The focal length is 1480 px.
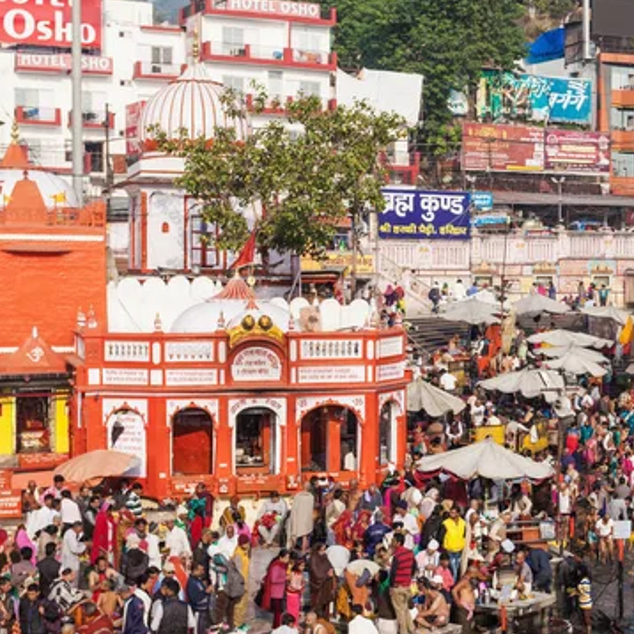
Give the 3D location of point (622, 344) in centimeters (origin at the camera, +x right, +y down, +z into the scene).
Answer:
(928, 84, 4514)

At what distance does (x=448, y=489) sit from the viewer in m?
29.5

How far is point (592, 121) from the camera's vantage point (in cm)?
7211

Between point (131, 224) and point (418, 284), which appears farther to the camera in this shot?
point (418, 284)

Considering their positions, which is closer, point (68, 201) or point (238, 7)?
point (68, 201)

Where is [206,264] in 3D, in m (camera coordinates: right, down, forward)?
(-3.09, -1.46, 41.22)

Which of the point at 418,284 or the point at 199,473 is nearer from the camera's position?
the point at 199,473

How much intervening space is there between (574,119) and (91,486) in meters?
47.8

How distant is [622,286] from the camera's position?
183 feet

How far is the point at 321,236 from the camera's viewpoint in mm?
40285

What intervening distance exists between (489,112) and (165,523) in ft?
159

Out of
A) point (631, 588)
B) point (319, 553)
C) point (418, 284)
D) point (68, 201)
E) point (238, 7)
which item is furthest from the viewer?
point (238, 7)

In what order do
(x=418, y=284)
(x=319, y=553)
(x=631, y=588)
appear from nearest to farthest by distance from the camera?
1. (x=319, y=553)
2. (x=631, y=588)
3. (x=418, y=284)

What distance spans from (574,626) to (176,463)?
385 inches

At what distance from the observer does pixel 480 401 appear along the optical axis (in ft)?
121

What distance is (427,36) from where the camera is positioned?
72072mm

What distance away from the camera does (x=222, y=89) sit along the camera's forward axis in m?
47.9

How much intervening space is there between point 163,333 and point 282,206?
10146 mm

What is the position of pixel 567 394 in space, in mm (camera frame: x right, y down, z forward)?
(6556, 2017, 38823)

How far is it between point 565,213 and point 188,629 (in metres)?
52.0

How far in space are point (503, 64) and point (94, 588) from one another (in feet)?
187

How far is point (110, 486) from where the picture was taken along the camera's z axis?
2930cm

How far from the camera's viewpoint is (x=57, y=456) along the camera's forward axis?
3049 cm
